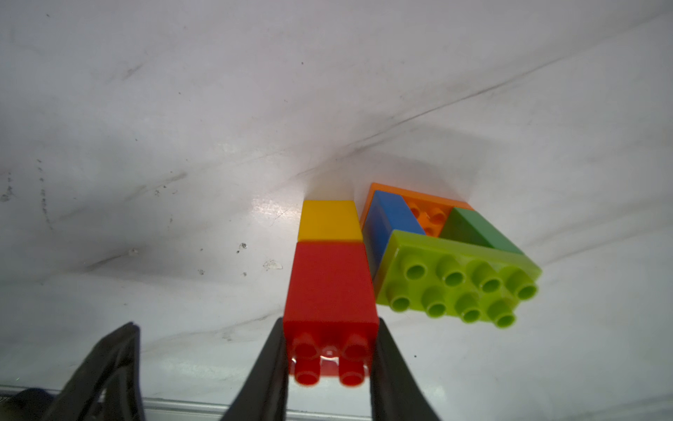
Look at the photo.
| closer to gripper tips (the red brick near 331,283, the lime plate near 459,281) | red brick |
